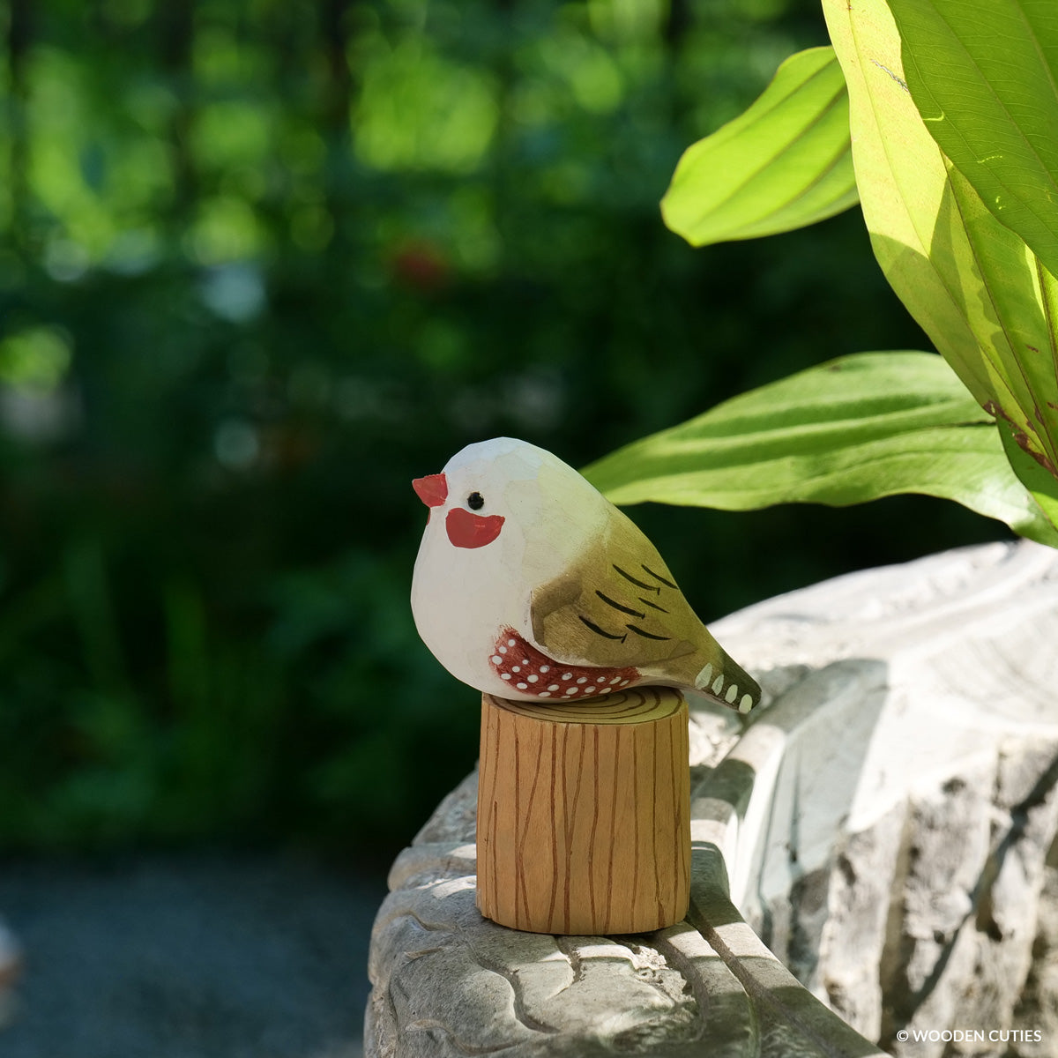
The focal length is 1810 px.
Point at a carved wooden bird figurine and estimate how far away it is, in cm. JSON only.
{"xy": [551, 586], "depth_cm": 40.5}
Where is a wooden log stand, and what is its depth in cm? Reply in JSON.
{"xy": [585, 814], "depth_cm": 40.1}
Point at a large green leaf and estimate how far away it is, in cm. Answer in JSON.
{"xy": [769, 160], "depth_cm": 51.0}
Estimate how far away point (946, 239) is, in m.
0.41
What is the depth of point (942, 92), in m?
0.38
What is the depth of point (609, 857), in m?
0.40
